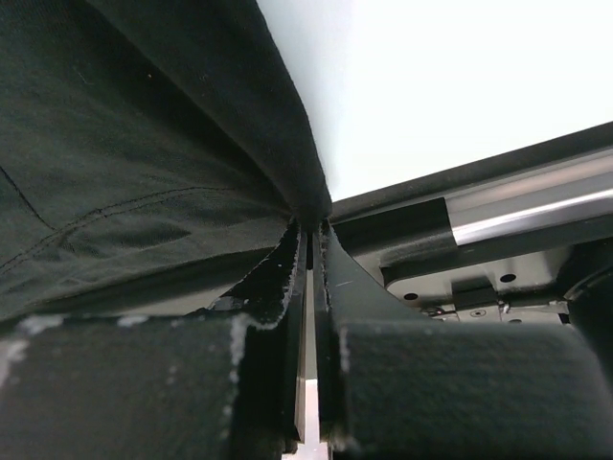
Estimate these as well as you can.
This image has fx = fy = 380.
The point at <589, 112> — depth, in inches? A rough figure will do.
Close to 5 inches.
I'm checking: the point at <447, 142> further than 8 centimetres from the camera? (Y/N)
Y.
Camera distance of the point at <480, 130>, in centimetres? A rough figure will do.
I'd estimate 14 centimetres.
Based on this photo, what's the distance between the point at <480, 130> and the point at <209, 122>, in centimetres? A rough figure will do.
Estimated: 11 centimetres.
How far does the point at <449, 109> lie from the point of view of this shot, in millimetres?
Somewhere near 133 millimetres.
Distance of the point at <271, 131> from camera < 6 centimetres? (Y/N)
N.
